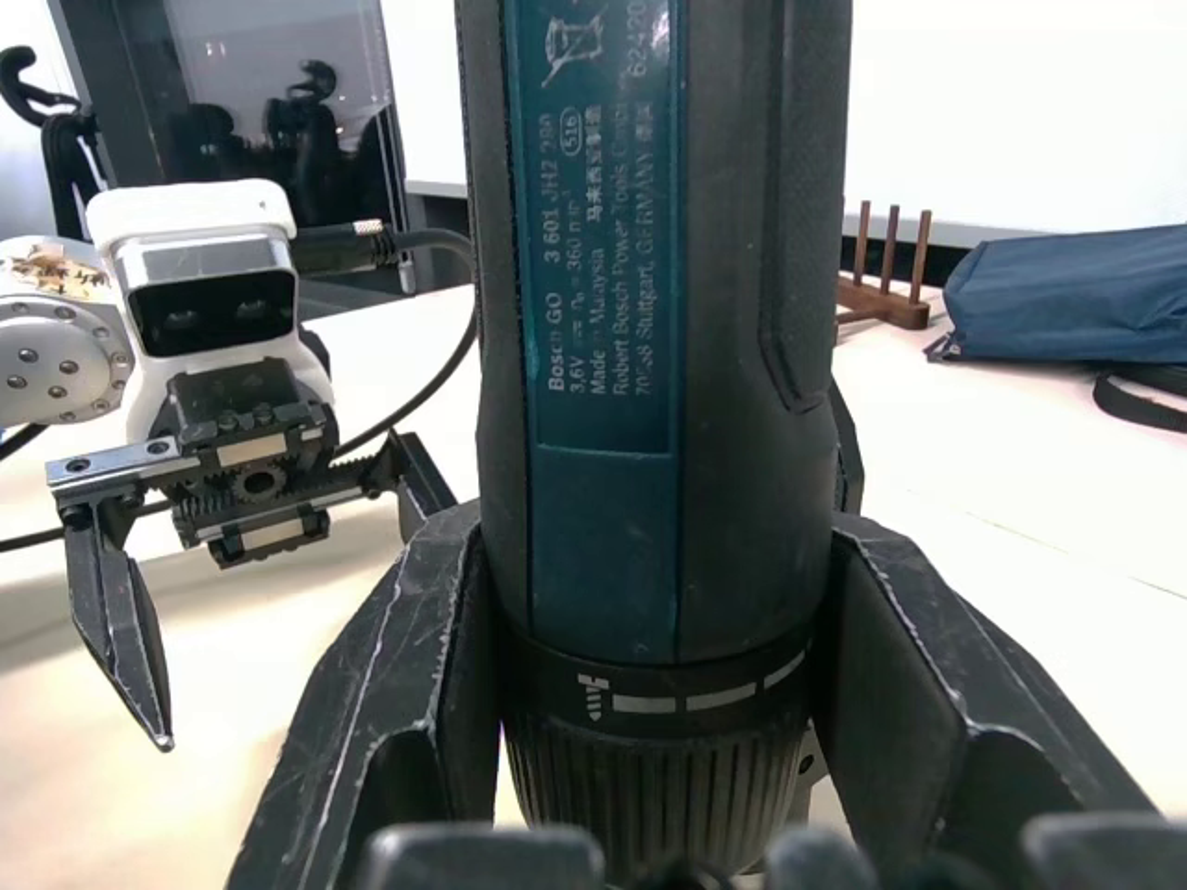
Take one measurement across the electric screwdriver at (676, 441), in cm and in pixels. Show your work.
Actual size: about 3.4 cm
Endpoints: (479, 441), (835, 441)
Apparent size = 835 - 479 = 356 px
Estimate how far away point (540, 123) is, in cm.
6.1
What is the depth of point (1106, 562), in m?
0.307
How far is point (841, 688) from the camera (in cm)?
7.8
